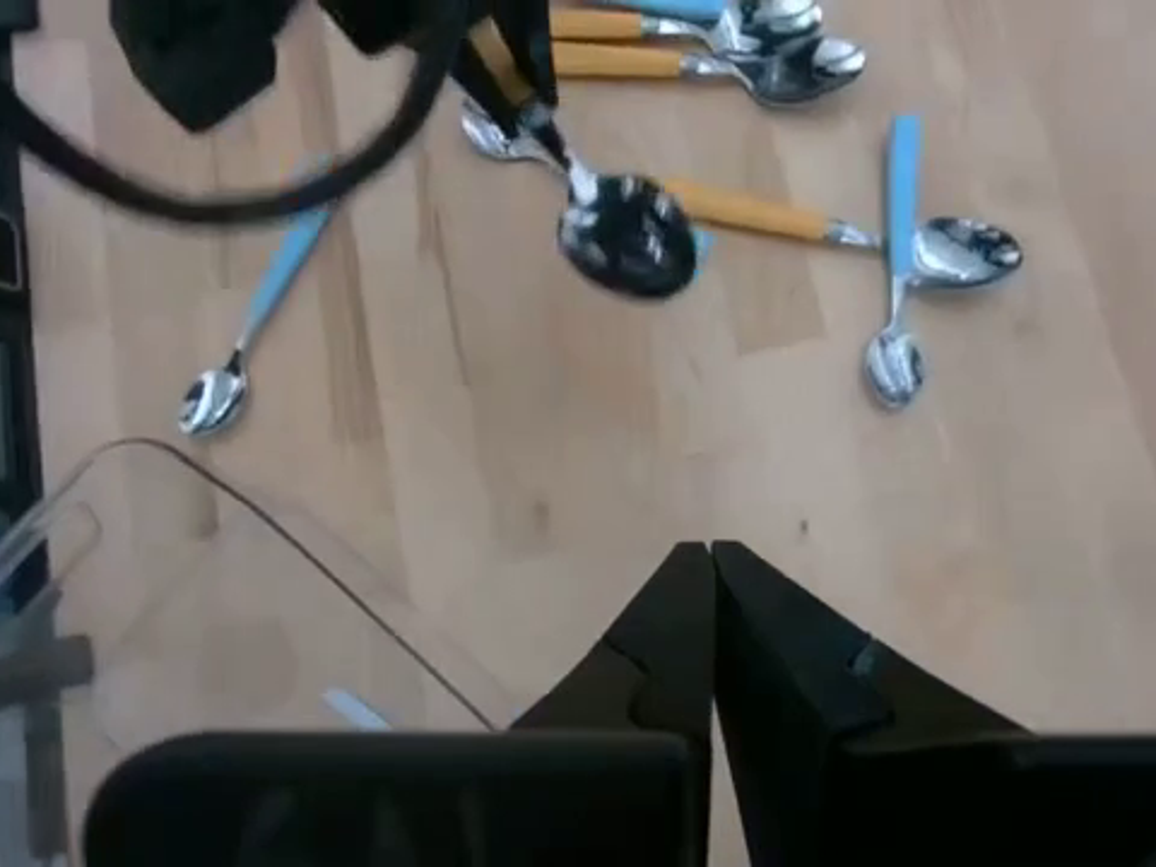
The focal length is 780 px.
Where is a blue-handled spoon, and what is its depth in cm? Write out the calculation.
Position in the image: (217, 396)
Endpoints: (192, 435), (329, 219)
Size in the image = sqrt((329 - 192)^2 + (435 - 219)^2) = 256 px
True size ≈ 13.6 cm
Distance from the camera = focal length * true size / size in the image = 780 * 13.6 / 256 = 41.4 cm
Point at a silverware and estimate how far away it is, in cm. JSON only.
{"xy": [892, 360], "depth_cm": 38.3}
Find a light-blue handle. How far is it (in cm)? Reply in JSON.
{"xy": [906, 124], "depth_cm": 40.6}
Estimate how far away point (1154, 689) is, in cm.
36.5
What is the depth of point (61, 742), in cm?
38.7
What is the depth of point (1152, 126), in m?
0.410
